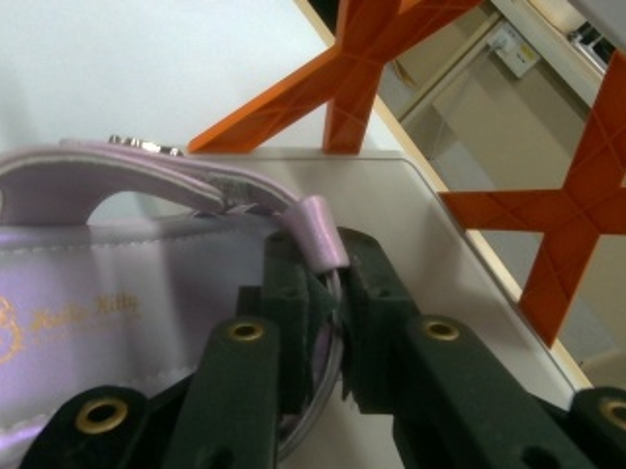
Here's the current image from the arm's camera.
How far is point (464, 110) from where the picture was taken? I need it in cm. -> 158.8
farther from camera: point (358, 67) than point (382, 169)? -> No
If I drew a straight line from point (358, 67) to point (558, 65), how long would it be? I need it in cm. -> 133.7
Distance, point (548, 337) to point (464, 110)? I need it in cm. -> 141.2
